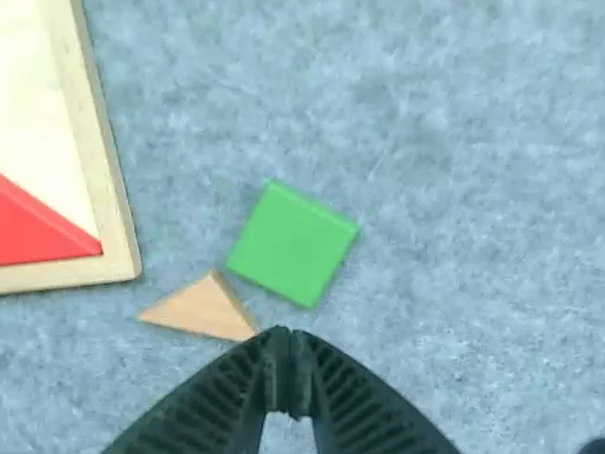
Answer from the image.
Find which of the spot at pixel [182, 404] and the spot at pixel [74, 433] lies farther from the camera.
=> The spot at pixel [74, 433]
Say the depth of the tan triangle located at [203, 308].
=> 0.191 meters
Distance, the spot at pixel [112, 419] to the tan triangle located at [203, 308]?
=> 0.067 meters
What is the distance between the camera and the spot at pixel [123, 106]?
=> 0.186 meters
